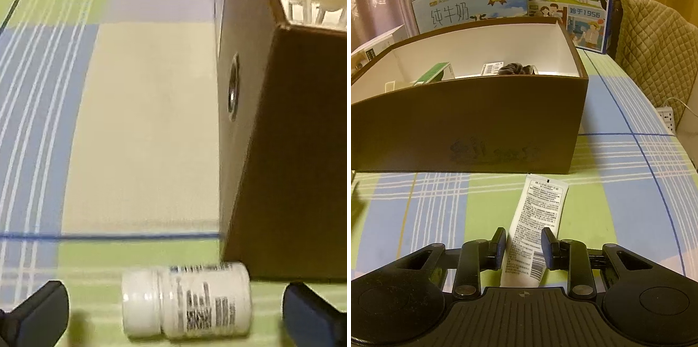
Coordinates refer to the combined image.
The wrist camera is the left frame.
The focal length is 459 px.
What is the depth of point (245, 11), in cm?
14.5
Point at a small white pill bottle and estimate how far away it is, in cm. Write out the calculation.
Pixel: (187, 301)
Endpoints: (121, 305), (251, 300)
Size in pixels = sqrt((251 - 121)^2 + (305 - 300)^2) = 130 px
Physical size ≈ 4.7 cm
Depth = focal length * physical size / size in pixels = 459 * 4.7 / 130 = 16.6 cm
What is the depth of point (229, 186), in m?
0.18
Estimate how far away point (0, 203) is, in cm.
21.1
